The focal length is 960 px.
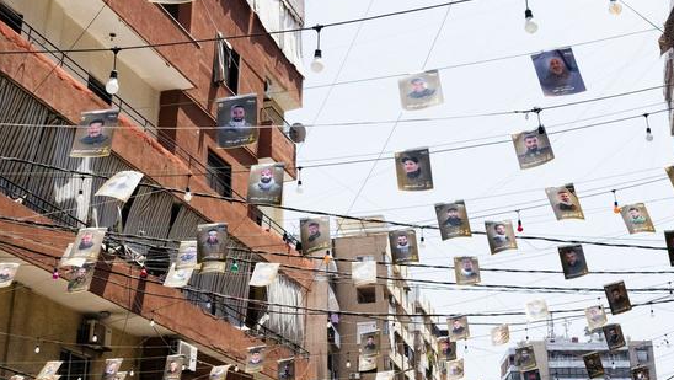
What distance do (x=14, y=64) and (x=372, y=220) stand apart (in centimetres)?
742

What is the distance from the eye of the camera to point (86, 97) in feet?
65.2

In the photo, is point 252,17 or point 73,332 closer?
point 73,332

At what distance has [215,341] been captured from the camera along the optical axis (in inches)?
937

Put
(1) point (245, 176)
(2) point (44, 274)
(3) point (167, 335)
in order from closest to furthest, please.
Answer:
(2) point (44, 274) → (3) point (167, 335) → (1) point (245, 176)

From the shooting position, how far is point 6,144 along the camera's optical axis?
18.1 meters

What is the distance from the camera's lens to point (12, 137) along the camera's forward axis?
18233 millimetres

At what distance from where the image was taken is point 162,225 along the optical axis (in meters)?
22.8

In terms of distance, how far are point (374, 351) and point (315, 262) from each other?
573cm

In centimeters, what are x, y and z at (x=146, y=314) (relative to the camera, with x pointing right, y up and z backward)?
(-412, -269, -2095)

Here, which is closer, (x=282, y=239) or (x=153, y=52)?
(x=153, y=52)

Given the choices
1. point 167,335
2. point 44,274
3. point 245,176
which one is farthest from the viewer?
point 245,176

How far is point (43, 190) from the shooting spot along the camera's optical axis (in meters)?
18.8

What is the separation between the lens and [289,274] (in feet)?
93.8

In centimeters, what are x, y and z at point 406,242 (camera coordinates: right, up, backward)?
(140, -107, -1940)

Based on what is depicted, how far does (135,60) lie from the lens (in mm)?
23515

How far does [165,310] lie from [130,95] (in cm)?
566

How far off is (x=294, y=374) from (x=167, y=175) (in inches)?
273

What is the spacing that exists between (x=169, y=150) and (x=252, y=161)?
4.90 metres

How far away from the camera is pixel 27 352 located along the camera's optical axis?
19.1 meters

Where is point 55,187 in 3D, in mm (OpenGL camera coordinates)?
(-5532, 49, -19040)

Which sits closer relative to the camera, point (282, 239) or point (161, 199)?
point (161, 199)

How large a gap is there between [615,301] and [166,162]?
10921 mm
